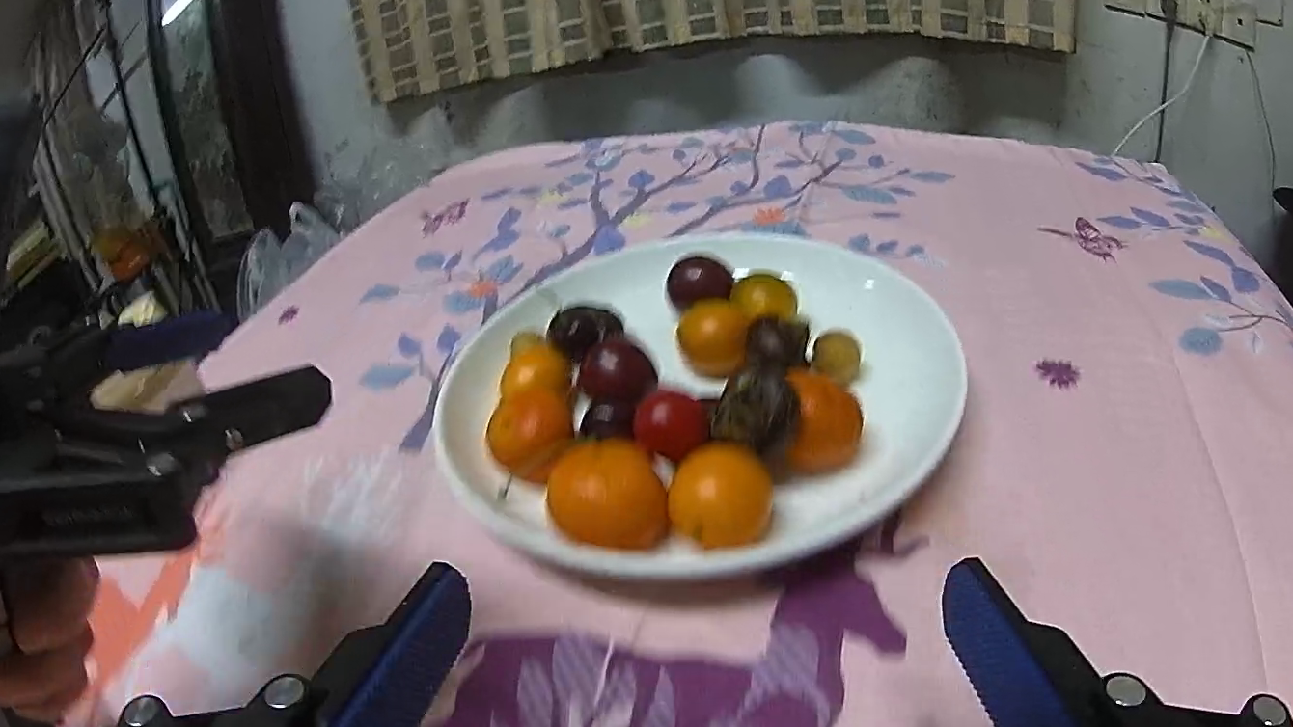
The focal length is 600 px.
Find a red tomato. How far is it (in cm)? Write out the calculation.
Location: (669, 419)
Edges: (637, 409), (706, 439)
Apparent span = sqrt((706 - 637)**2 + (439 - 409)**2) = 75 px
Real span ~ 2.8 cm
Distance = focal length * real span / apparent span = 600 * 2.8 / 75 = 22.4 cm
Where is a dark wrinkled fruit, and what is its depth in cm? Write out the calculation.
Location: (755, 411)
Edges: (721, 397), (798, 420)
Apparent span = sqrt((798 - 721)**2 + (420 - 397)**2) = 80 px
Real span ~ 3.0 cm
Distance = focal length * real span / apparent span = 600 * 3.0 / 80 = 22.5 cm
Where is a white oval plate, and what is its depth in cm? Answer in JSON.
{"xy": [910, 390], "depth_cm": 27.2}
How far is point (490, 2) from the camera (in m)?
0.832
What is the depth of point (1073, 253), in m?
0.374
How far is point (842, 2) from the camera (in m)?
0.781
